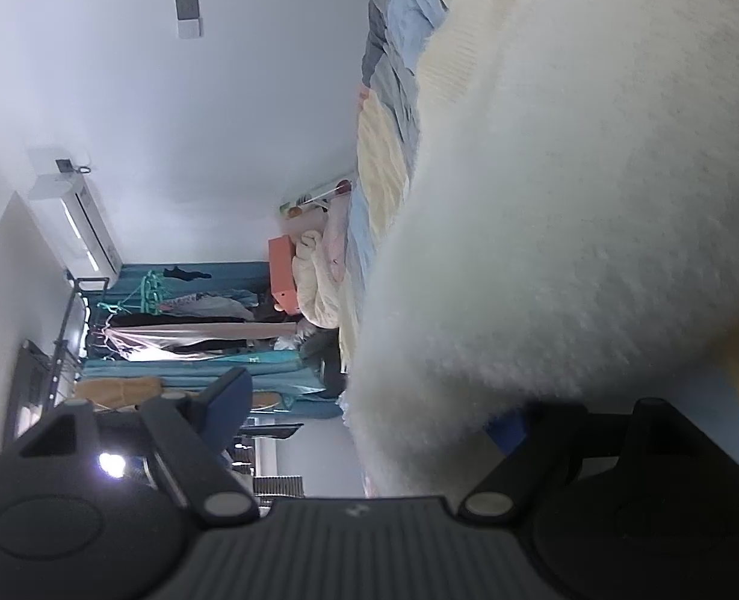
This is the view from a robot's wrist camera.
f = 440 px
What's the camera's distance to the spot at (67, 481)?
0.05 meters.
Estimate how far from the lens the spot at (26, 126) is.
1.55 meters.
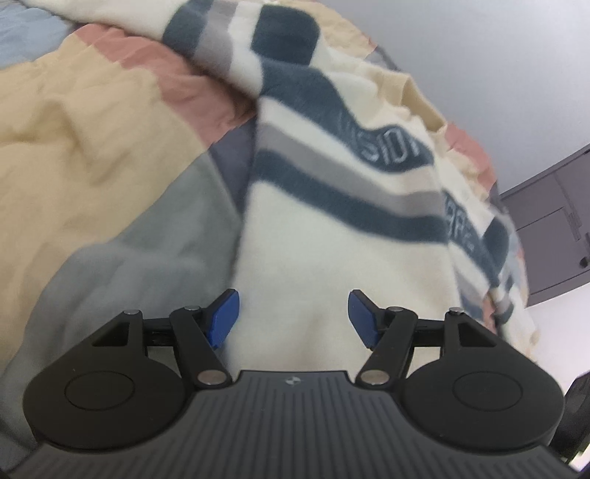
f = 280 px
What's the camera's distance to the spot at (502, 328)?
0.44 meters.
Estimate how far from the lens the spot at (119, 143) is.
0.14 meters.
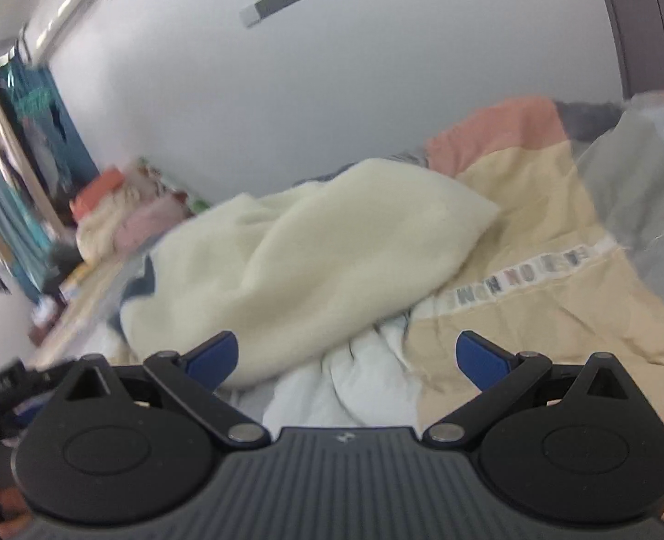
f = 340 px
What's the camera's distance to the spot at (139, 446)?
0.05 meters.
Estimate how far from the lens the spot at (182, 254) is.
0.45 meters.
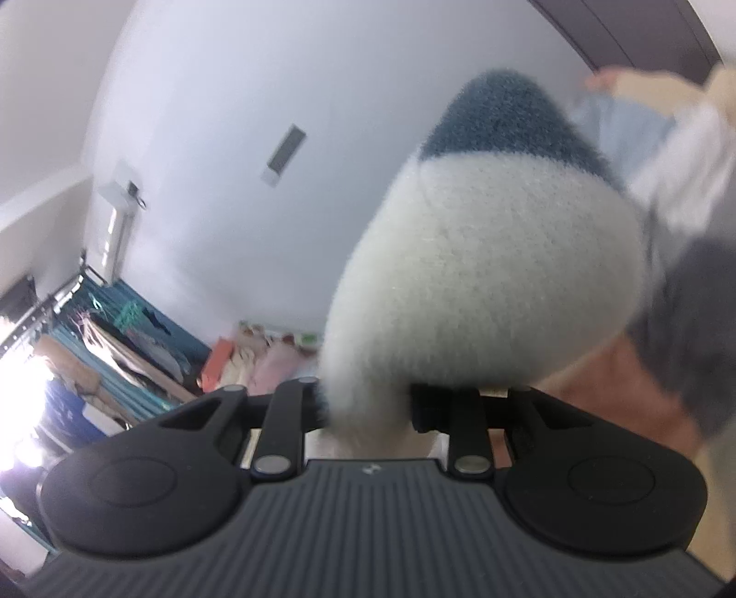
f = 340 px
What's the camera's distance to the spot at (526, 495)?
0.04 meters.
Estimate how far from the lens the spot at (99, 216) is.
1.77 meters.
